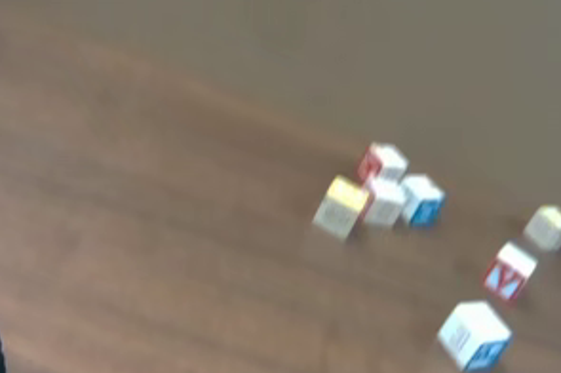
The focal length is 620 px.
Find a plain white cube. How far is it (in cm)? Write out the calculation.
Position in the image: (476, 333)
Edges: (450, 312), (497, 359)
Apparent size = √((497 − 450)² + (359 − 312)²) = 66 px
Real size ≈ 4.4 cm
Depth = focal length × real size / apparent size = 620 × 4.4 / 66 = 41.3 cm
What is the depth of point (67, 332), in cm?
31.5
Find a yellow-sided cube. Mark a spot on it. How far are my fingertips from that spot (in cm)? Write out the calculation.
Where the fingertips would meet: pixel (299, 344), depth ≈ 9.5 cm
Yellow-sided cube: pixel (345, 202), depth ≈ 47.9 cm
Forward = object depth − fingertip depth = 47.9 − 9.5 = 38.4 cm
Right of the fingertips ≈ 3.1 cm
Down from the fingertips ≈ 2.6 cm
Total distance = √(forward² + right² + down²) = √(38.4² + 3.1² + 2.6²) = 38.6 cm
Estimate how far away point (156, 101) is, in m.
0.557
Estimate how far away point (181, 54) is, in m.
0.619
